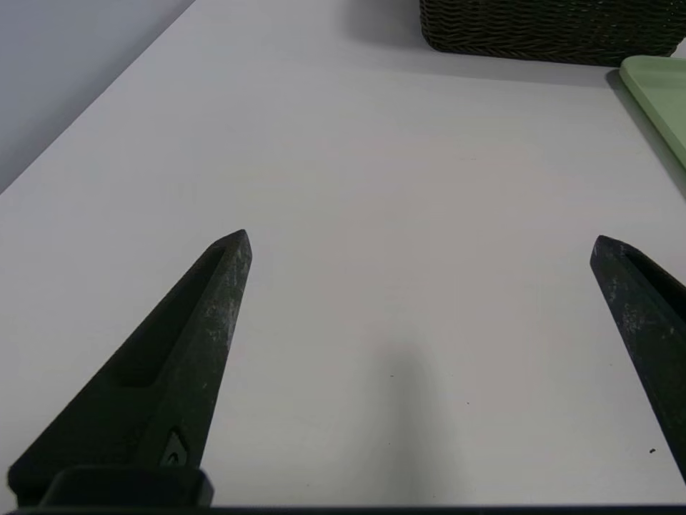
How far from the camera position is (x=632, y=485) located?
0.159 metres

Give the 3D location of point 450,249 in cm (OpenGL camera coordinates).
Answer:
(5.9, 0.4, -24.7)

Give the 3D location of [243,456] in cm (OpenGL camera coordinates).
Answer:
(-3.6, -7.3, -17.2)

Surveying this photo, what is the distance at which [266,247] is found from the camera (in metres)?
0.249

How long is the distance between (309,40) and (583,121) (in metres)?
0.264

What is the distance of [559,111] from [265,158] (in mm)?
235

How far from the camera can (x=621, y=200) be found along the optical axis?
0.276m

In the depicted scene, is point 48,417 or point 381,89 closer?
point 48,417

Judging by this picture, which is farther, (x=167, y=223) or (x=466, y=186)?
(x=466, y=186)

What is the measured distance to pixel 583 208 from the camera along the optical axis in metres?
0.271

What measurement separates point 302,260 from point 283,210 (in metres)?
0.042

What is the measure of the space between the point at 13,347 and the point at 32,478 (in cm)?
17.7

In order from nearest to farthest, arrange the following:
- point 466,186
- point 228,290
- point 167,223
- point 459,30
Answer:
point 228,290
point 167,223
point 466,186
point 459,30

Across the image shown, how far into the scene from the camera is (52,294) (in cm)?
22.9

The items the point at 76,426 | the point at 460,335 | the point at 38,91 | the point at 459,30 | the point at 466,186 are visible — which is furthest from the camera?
the point at 459,30

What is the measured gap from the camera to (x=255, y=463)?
0.559ft

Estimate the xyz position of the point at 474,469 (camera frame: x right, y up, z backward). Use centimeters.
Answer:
(4.9, -7.9, -16.6)

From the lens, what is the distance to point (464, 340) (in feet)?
0.677

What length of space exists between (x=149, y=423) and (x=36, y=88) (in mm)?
336

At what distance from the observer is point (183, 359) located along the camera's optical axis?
81 millimetres

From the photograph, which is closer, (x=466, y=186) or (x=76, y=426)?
(x=76, y=426)

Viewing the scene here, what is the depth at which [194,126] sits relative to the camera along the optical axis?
33.5 cm

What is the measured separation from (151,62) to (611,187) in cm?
38.0
